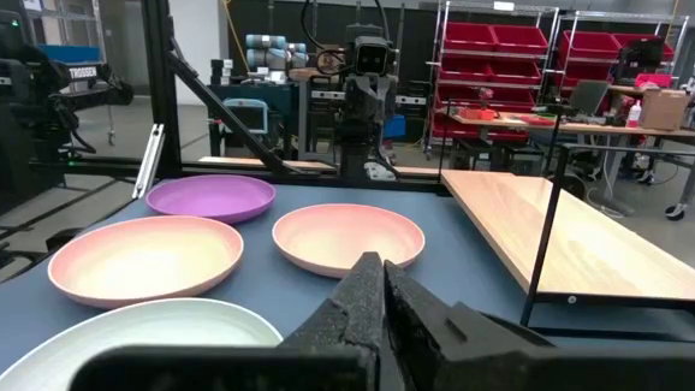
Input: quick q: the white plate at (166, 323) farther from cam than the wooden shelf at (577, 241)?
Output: No
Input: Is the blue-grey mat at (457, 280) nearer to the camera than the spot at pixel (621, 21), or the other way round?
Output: blue-grey mat at (457, 280)
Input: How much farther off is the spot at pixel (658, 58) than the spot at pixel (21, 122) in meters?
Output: 2.82
